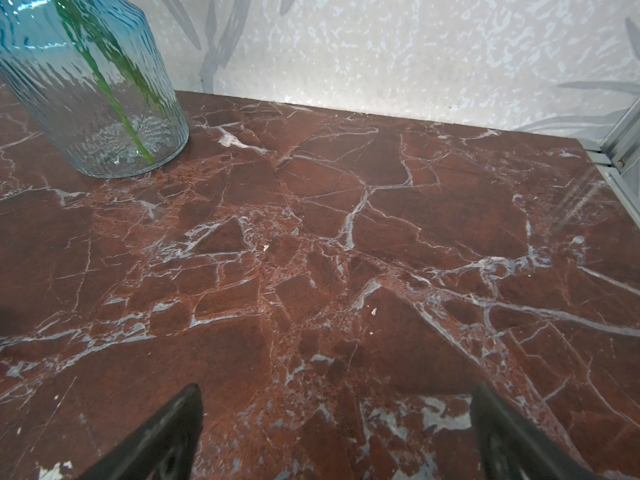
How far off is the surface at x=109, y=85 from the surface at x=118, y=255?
13.3 centimeters.
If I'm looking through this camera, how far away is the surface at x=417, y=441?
14.9 centimeters.
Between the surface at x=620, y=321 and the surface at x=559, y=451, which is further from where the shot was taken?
The surface at x=620, y=321.
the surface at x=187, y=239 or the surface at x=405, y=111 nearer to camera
The surface at x=187, y=239.
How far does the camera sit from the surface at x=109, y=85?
23.7 centimeters.
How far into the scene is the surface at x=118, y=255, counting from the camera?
23.2 centimeters.
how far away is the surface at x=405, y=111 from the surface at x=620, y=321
32.3 centimeters.
